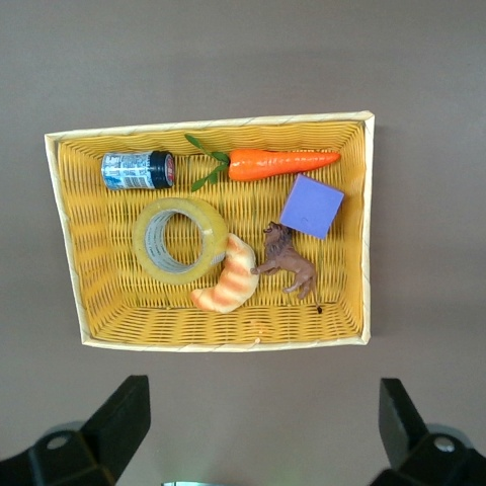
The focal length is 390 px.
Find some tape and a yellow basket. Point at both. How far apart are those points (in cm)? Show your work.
Tape: at (214, 235), depth ≈ 48.7 cm
Yellow basket: at (212, 126), depth ≈ 45.5 cm
Gap in the image plane ≈ 12.6 cm
Depth gap = 48.7 - 45.5 = 3.2 cm
Straight-line distance = √(gap in the image plane² + depth gap²) = √(12.6² + 3.2²) = 13.0 cm
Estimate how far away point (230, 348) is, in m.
0.515
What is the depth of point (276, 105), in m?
0.508
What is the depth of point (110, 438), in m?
0.118
